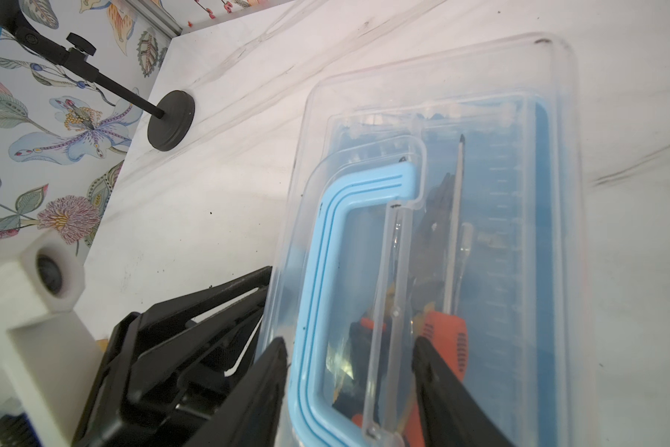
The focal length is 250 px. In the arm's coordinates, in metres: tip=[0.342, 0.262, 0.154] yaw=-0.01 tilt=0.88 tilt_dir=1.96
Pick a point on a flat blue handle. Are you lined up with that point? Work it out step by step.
Flat blue handle: at (321, 271)
Where the gripper would land if it went straight down: (414, 323)
Error right in the image ≈ -0.022 m
Error up in the image ≈ 0.032 m
Image right, in the arm's axes = (cos(yaw), sin(yaw)) = (cos(-0.01), sin(-0.01)) = (1.000, -0.010)
Image up, in the arm's axes = (-sin(yaw), cos(yaw)) = (0.010, 1.000)
Move = error right · image right + error up · image up = -0.022 · (1.000, -0.010) + 0.032 · (0.010, 1.000) = (-0.022, 0.032) m
New position = tip + move = (0.342, 0.262) + (-0.022, 0.032) = (0.320, 0.294) m
Distance to move = √((-0.022)² + 0.032²) = 0.039 m
Lined up (within 0.02 m)? 0.039 ≥ 0.02, so no
